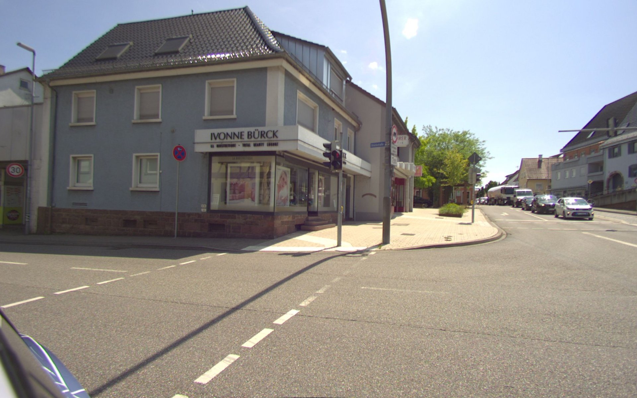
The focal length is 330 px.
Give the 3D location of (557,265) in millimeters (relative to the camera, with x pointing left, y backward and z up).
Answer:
(-5395, -7326, -1464)

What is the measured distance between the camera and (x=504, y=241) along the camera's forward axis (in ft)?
39.3

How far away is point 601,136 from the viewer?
4780cm

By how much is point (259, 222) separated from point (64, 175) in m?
9.53

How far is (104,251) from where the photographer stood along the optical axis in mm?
10074

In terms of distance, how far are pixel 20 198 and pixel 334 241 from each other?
18.6 m

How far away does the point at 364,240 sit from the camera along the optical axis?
1137 centimetres

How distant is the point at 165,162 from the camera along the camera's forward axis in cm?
1306

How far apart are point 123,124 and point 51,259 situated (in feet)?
22.2

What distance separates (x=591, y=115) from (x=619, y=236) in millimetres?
54610

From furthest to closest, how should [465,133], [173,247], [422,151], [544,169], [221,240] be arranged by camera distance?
[544,169], [465,133], [422,151], [221,240], [173,247]

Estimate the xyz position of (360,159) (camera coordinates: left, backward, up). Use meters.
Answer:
(-2.61, -18.38, 2.07)

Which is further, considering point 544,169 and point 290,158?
point 544,169

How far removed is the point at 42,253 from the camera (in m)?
9.81

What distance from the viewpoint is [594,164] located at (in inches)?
1910

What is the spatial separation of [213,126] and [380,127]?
11320 mm

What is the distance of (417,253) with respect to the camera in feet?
30.1

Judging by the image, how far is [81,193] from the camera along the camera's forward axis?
560 inches

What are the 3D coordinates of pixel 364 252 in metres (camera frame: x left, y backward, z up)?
(-1.48, -9.58, -1.53)

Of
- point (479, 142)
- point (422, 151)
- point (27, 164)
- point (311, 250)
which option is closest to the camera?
point (311, 250)

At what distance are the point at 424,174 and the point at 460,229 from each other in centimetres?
2300

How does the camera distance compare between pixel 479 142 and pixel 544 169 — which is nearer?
pixel 479 142

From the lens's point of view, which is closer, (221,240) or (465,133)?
(221,240)
